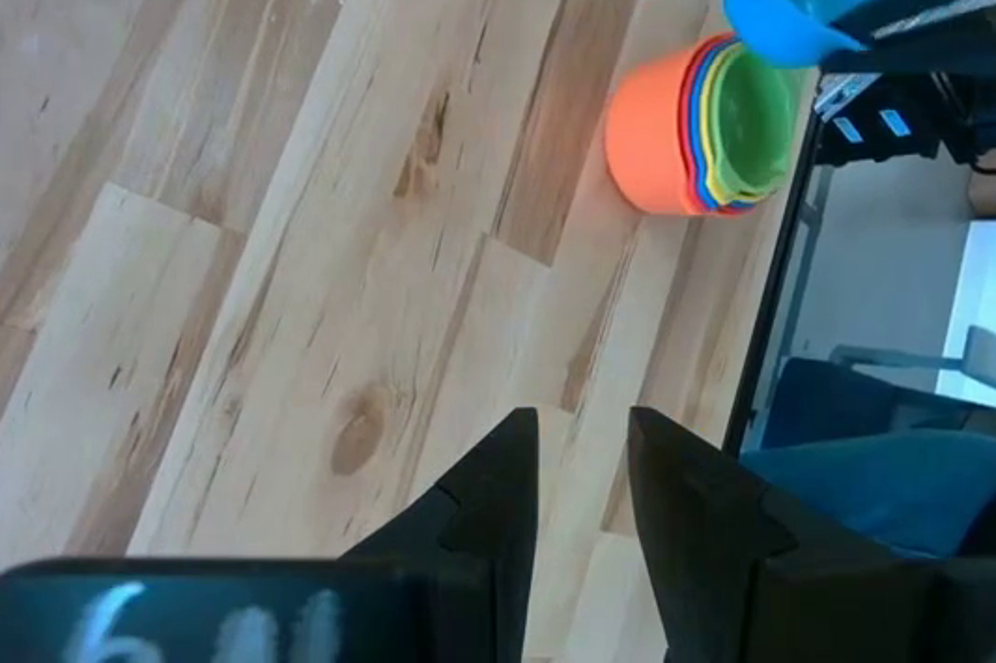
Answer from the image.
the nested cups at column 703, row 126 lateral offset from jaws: right 6 cm
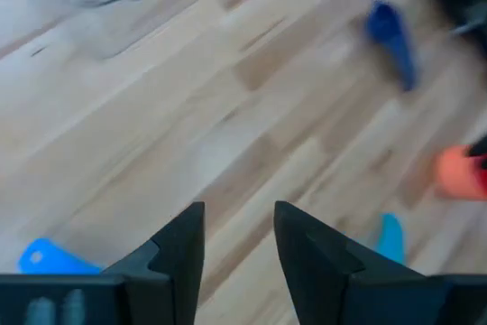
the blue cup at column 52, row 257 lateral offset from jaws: left 16 cm
